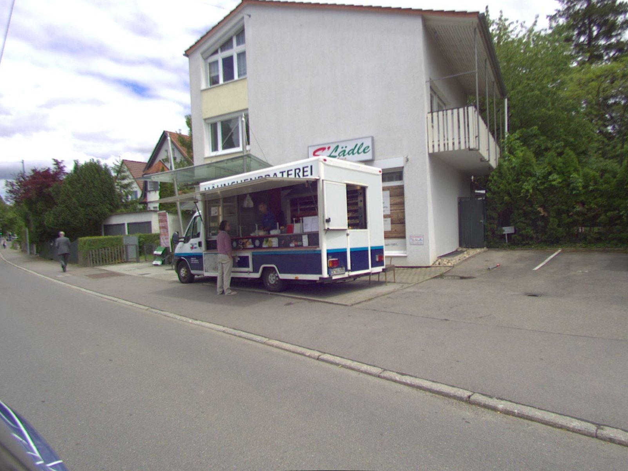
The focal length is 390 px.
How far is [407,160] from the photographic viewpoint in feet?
39.9

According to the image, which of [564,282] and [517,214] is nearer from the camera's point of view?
[564,282]

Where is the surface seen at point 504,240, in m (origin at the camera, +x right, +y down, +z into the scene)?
(7.72, 0.17, 15.42)

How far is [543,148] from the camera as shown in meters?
19.8

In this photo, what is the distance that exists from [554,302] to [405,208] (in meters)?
6.12

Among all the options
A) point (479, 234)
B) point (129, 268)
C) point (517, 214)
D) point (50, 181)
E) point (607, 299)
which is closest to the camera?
point (607, 299)

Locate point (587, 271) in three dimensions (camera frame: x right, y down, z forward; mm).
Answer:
(6962, 880, 9620)

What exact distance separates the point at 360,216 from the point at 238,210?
3.23 meters

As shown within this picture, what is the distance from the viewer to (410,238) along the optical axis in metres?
12.2

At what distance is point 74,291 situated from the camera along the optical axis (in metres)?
11.9

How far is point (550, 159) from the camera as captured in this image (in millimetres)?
16366

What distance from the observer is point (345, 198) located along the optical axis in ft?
26.5

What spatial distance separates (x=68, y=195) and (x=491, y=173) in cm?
2417

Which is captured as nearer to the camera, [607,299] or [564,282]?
[607,299]

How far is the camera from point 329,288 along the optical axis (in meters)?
9.35

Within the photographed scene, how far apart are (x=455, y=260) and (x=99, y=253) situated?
53.2 ft

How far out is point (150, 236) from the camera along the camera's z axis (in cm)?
2352

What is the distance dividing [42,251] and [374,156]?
1115 inches

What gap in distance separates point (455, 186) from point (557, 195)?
12.0 feet

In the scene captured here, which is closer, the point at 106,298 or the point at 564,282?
the point at 564,282

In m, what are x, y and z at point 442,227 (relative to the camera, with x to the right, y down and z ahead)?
(4.52, -0.29, 13.51)

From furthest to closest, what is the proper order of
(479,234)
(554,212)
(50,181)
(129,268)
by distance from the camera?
(50,181)
(129,268)
(479,234)
(554,212)

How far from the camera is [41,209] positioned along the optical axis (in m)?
24.8
